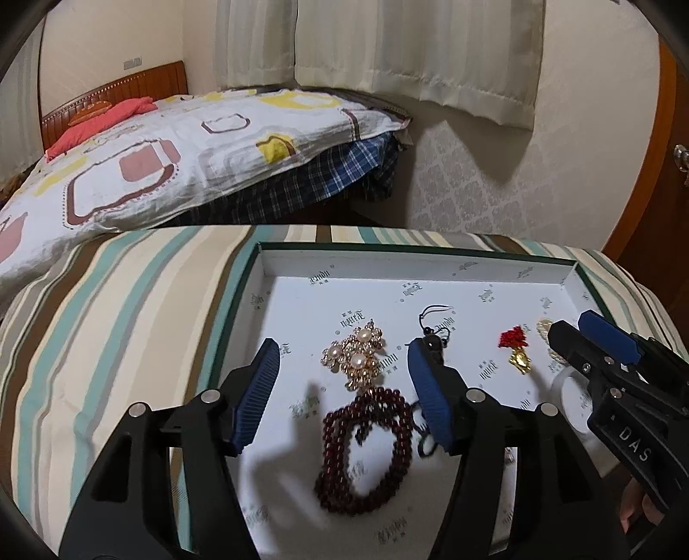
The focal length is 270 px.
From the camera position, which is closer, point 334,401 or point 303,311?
point 334,401

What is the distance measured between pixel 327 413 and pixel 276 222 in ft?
1.799

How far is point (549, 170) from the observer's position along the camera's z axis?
0.506m

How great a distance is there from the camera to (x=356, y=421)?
0.437 ft

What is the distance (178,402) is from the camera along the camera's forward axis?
0.132m

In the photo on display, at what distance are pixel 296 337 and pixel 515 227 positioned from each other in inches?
29.96

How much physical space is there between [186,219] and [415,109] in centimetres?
70.7

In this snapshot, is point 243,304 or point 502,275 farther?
point 502,275

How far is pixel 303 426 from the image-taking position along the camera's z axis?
13.4cm

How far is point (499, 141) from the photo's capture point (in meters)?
0.568

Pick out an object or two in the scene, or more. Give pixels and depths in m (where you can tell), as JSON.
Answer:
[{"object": "gold pearl brooch", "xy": [355, 356], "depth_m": 0.154}, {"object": "cord", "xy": [433, 332]}, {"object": "wooden door", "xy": [672, 142]}, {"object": "dark red bead bracelet", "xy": [366, 448]}, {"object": "gold charm", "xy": [517, 353], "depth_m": 0.166}, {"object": "patterned quilt", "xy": [172, 160], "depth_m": 0.400}]

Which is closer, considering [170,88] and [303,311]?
[303,311]

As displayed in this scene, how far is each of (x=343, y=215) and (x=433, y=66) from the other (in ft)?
2.158

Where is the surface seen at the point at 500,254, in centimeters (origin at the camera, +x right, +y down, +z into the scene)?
(14.3, -2.1, 21.1)

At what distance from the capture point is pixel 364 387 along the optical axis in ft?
0.480

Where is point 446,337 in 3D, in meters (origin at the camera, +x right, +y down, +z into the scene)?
(0.076, 0.044, 0.182)

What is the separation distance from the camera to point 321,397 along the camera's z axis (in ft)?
0.484

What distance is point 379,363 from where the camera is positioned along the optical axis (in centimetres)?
16.6
